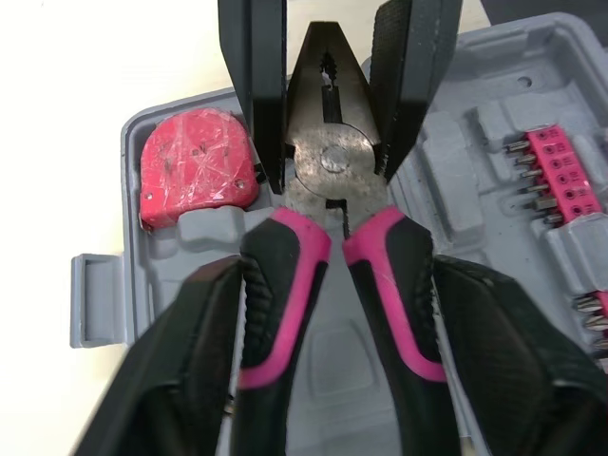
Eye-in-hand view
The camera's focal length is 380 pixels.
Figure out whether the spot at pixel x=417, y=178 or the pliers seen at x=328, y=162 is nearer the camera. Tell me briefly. The pliers seen at x=328, y=162 is nearer the lens.
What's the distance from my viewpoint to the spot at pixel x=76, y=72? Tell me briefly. Roughly 0.253 meters from the viewpoint.
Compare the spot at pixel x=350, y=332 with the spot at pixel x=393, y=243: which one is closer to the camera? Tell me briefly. The spot at pixel x=393, y=243 is closest.
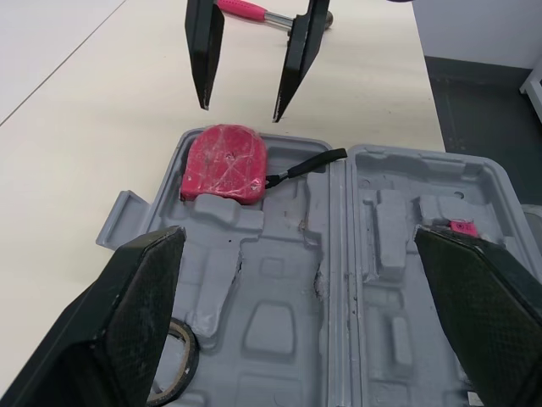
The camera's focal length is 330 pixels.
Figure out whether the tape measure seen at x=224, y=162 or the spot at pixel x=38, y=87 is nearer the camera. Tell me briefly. The tape measure seen at x=224, y=162 is nearer the lens.
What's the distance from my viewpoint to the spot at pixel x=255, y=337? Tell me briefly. Roughly 0.184 meters from the viewpoint.
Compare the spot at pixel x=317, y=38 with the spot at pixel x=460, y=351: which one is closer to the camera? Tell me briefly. The spot at pixel x=460, y=351 is closest.
